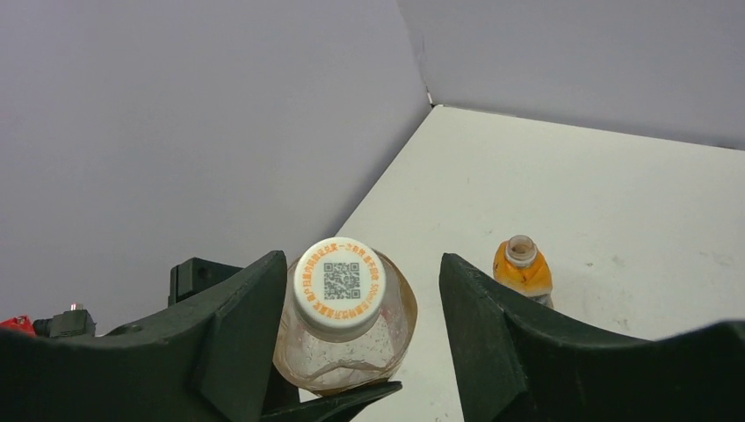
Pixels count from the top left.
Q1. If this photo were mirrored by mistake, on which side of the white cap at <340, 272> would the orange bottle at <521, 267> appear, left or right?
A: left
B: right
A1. A: left

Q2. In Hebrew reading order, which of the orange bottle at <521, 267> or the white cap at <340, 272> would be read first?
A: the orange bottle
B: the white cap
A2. A: the orange bottle

